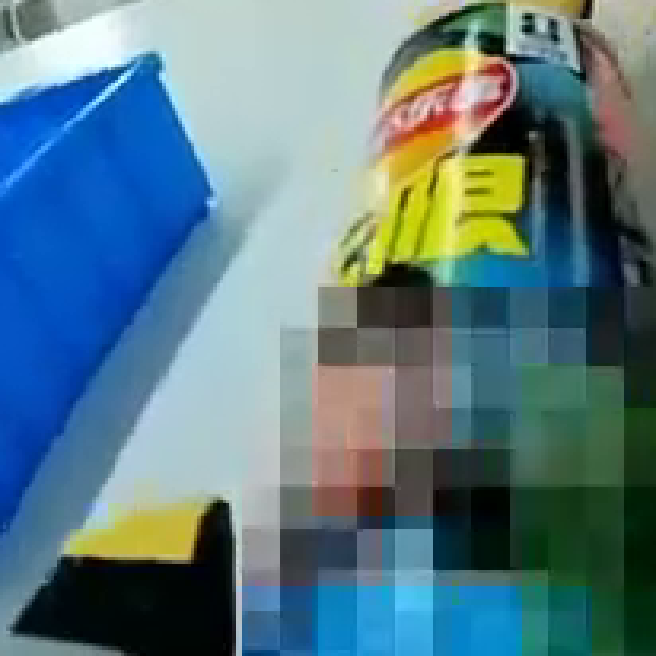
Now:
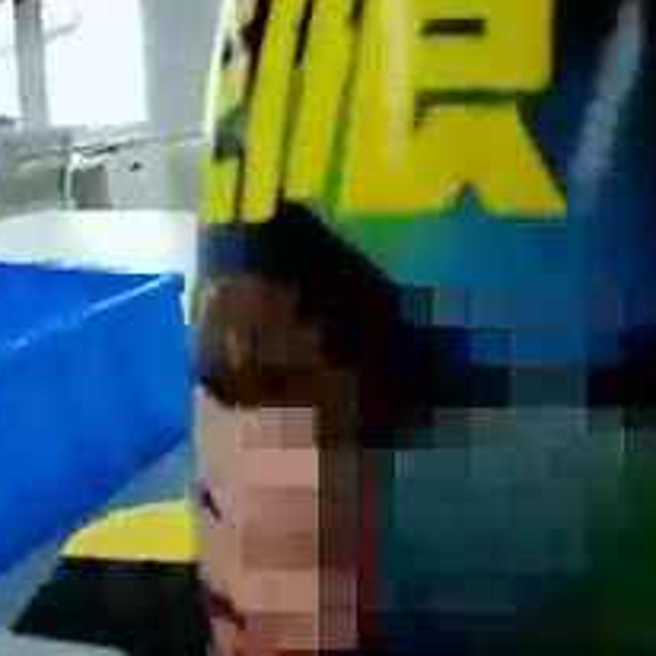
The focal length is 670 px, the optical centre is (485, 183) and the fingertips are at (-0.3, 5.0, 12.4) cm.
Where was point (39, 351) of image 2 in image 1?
[35, 178]
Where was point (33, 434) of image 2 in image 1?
[51, 268]
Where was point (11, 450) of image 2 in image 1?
[34, 292]
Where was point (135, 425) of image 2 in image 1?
[147, 228]
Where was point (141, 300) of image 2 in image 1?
[121, 92]
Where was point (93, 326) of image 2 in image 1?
[81, 132]
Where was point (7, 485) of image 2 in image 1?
[40, 329]
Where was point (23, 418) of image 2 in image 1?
[37, 256]
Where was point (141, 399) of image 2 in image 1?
[148, 197]
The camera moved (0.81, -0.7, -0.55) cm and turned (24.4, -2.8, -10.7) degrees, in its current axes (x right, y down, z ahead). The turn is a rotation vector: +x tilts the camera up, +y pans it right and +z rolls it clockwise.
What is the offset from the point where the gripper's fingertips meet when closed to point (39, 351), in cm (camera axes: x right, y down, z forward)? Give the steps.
Same point in image 1: (35, 178)
Lens distortion: too large to triangulate
Estimated depth ≈ 18.7 cm
Right of the camera ≈ -15.3 cm
Down from the camera ≈ 5.8 cm
Offset = (right, down, depth) − fingertips = (-15.3, 5.8, 18.7) − (-0.3, 5.0, 12.4) = (-15.0, 0.8, 6.3) cm
Would the fingertips close on that exact spot? no
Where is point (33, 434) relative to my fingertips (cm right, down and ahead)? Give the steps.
Same point in image 1: (51, 268)
Lens distortion: too large to triangulate
Estimated depth ≈ 18.1 cm
Right of the camera ≈ -15.7 cm
Down from the camera ≈ 8.7 cm
Offset = (right, down, depth) − fingertips = (-15.7, 8.7, 18.1) − (-0.3, 5.0, 12.4) = (-15.4, 3.7, 5.7) cm
Would the fingertips close on that exact spot? no
